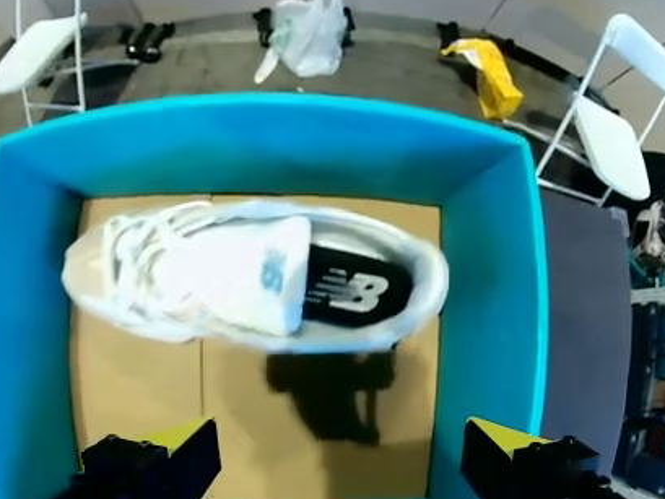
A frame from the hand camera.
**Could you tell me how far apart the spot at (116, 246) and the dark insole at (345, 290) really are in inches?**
6.4 inches

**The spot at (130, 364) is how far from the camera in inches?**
10.0 inches

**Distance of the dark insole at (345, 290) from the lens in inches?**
9.7 inches

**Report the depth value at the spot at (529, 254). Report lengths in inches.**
7.0 inches

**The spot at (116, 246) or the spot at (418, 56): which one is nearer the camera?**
The spot at (116, 246)

